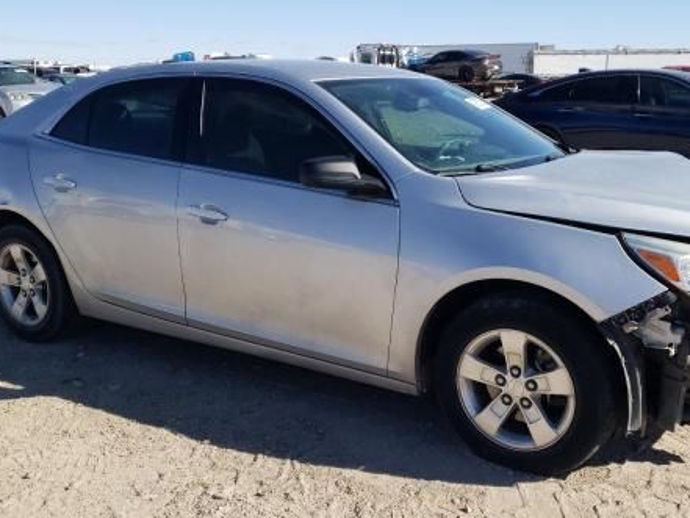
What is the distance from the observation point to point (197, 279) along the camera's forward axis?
163 inches

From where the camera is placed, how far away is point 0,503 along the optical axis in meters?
3.30

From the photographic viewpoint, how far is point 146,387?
440 cm

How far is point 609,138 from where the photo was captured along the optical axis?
10668mm

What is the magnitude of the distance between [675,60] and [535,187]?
45379mm

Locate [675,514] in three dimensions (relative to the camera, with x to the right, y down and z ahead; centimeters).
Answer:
(125, 97, 304)

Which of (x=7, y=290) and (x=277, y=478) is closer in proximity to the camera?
(x=277, y=478)

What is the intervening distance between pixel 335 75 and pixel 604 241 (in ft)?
5.74

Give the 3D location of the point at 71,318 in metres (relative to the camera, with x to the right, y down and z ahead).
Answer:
(-1.61, 0.35, 4.94)

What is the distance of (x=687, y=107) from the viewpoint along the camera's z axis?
10247 millimetres

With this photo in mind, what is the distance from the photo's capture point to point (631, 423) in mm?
3103

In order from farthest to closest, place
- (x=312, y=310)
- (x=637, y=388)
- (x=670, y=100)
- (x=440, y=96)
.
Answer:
(x=670, y=100)
(x=440, y=96)
(x=312, y=310)
(x=637, y=388)

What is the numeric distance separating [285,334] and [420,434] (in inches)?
30.9

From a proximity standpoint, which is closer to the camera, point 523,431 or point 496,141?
point 523,431

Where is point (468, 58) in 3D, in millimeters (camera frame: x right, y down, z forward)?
(5147, -8321, 34246)

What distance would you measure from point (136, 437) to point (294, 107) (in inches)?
67.5

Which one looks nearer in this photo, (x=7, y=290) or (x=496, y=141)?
(x=496, y=141)

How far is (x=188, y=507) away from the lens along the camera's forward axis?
322 centimetres

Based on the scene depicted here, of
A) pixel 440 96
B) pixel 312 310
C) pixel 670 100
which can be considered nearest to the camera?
pixel 312 310

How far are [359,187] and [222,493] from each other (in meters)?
1.39

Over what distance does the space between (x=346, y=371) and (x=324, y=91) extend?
1328mm

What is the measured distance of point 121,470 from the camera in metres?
3.53

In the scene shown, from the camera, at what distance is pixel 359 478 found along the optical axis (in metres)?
3.40
